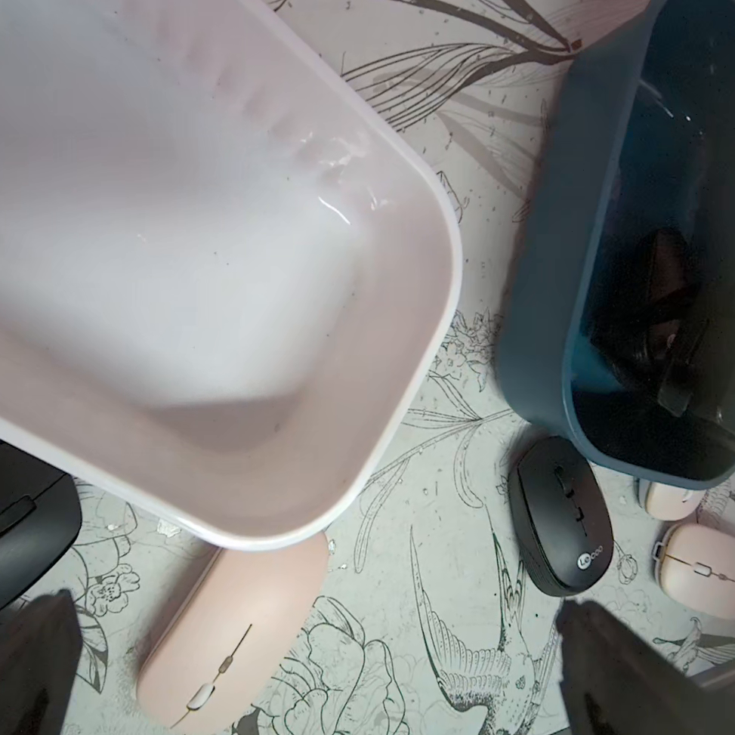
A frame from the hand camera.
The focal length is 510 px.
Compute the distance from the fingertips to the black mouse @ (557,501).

265 millimetres

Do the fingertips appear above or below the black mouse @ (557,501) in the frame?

below

